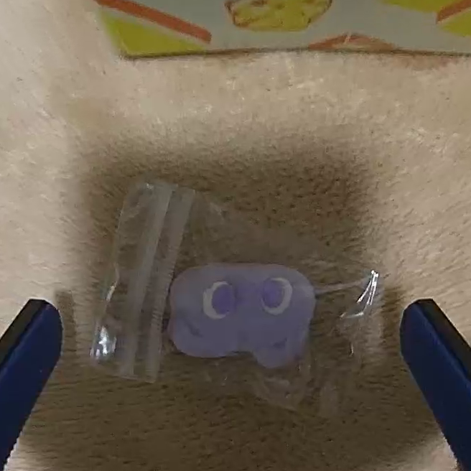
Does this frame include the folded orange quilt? No
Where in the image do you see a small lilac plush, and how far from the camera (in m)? [241, 304], 0.115 m
